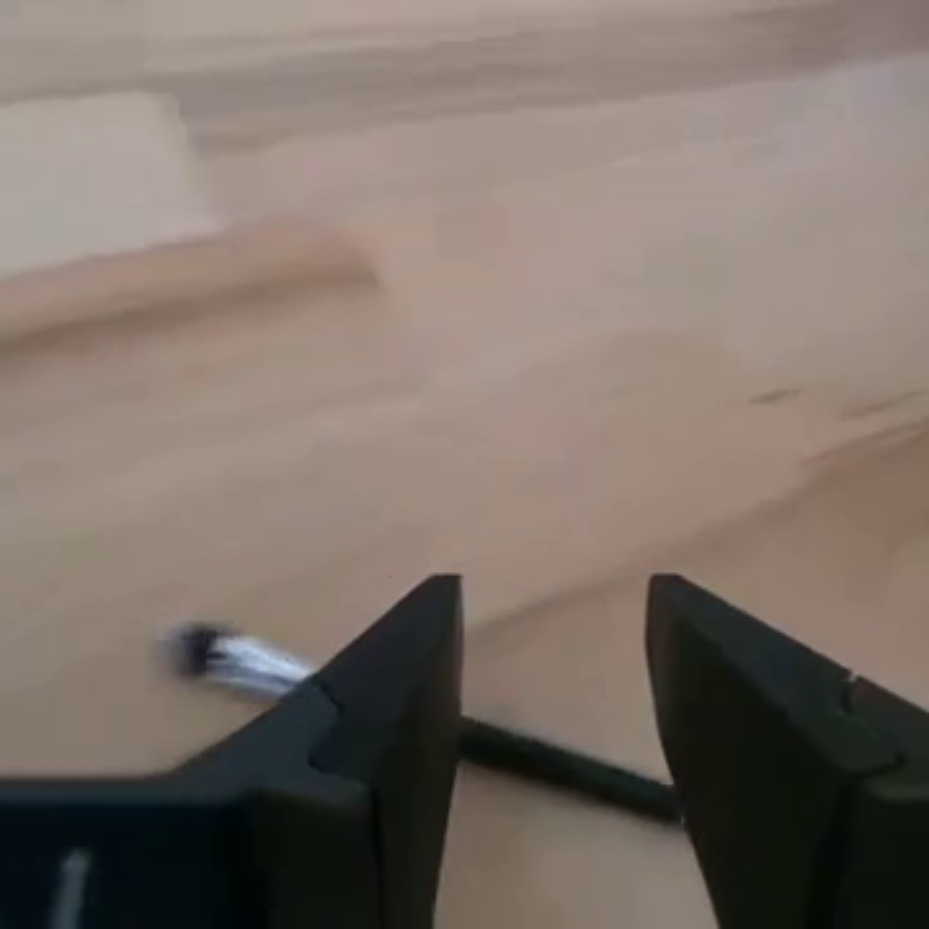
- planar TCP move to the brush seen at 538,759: left by 1 mm, down by 33 mm
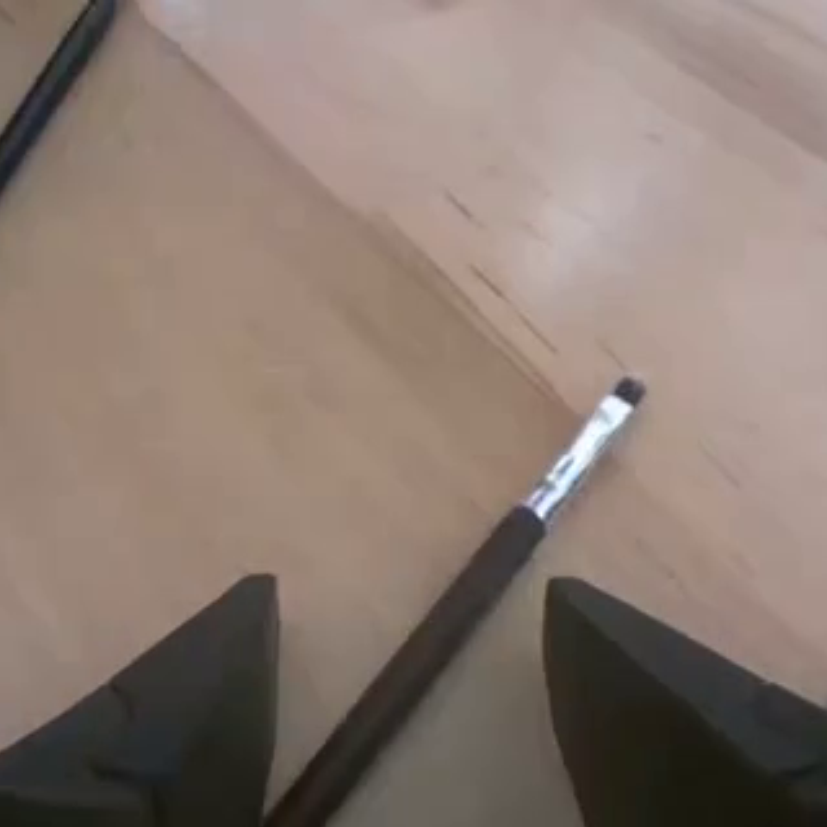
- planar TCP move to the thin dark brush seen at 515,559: right by 15 mm, up by 1 mm
